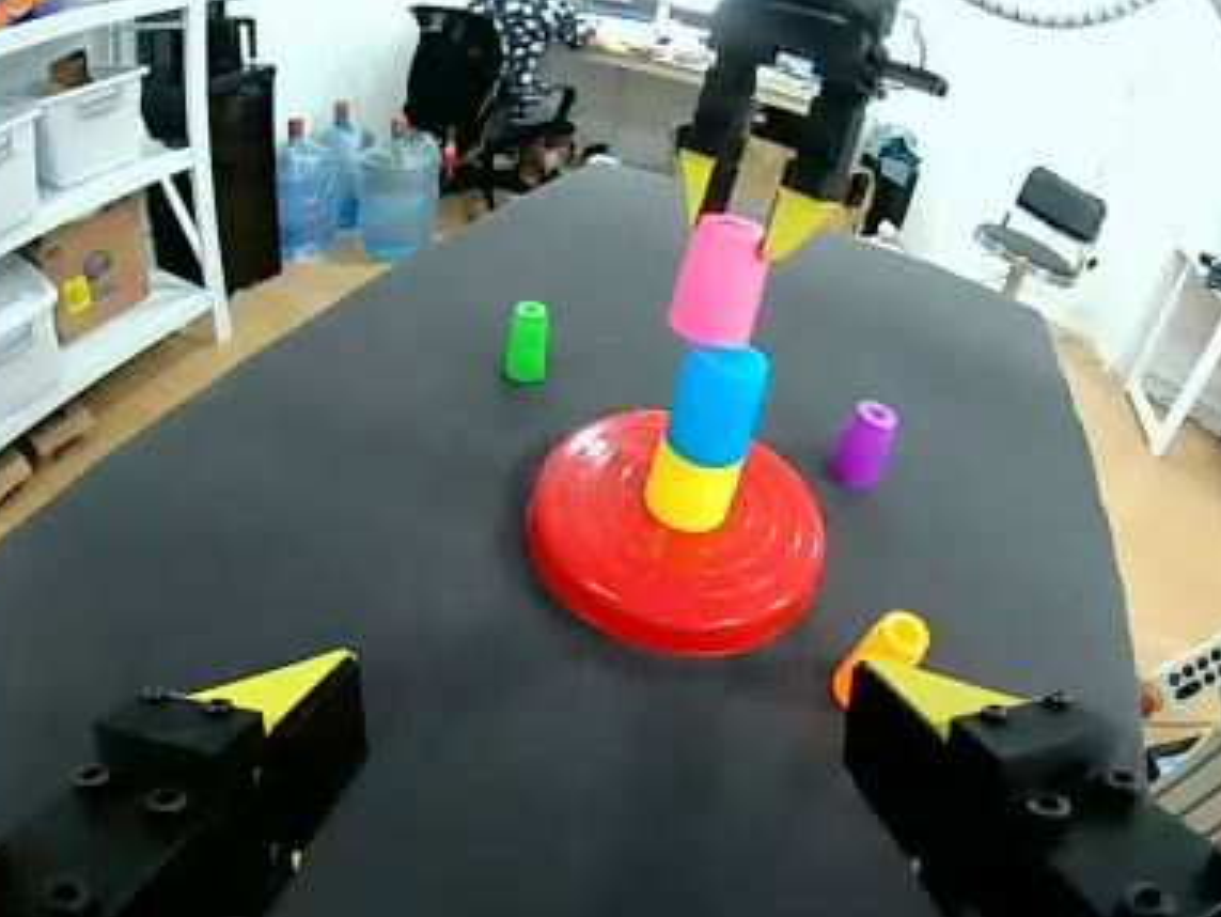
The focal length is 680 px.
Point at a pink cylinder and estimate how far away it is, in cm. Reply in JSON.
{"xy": [716, 299], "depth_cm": 30.2}
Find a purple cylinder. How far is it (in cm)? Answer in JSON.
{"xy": [873, 428], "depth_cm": 42.1}
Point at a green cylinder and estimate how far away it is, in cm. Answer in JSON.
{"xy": [530, 315], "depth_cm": 46.5}
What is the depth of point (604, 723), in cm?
28.6
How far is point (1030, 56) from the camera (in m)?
2.16
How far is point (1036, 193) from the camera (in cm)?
188.8
